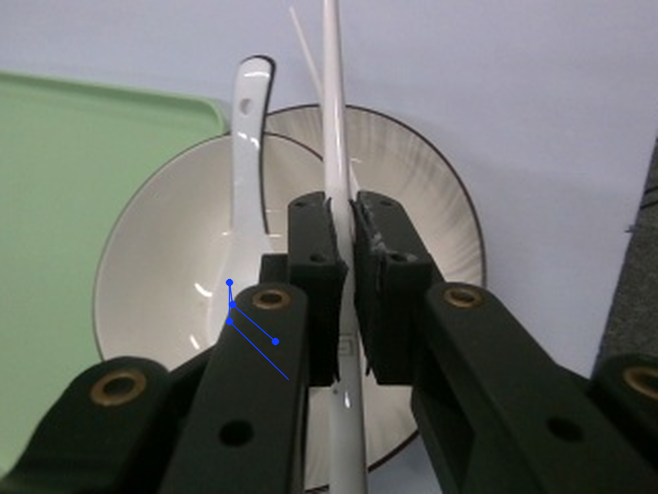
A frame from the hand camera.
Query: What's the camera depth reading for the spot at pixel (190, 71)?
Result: It's about 12.6 inches away.
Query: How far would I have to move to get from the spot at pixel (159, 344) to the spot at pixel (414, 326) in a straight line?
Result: Roughly 5.7 inches in a straight line.
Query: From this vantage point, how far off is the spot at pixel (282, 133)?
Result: 9.5 inches, roughly.
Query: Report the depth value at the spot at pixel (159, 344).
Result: 7.6 inches from the camera.
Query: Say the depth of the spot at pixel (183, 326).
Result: Close to 8.0 inches.
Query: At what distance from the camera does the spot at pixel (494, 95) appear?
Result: Roughly 9.1 inches.
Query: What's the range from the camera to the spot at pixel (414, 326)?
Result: Roughly 3.3 inches from the viewpoint.
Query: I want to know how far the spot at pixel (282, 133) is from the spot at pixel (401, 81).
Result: approx 2.9 inches
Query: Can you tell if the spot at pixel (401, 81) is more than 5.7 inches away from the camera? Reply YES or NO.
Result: YES.
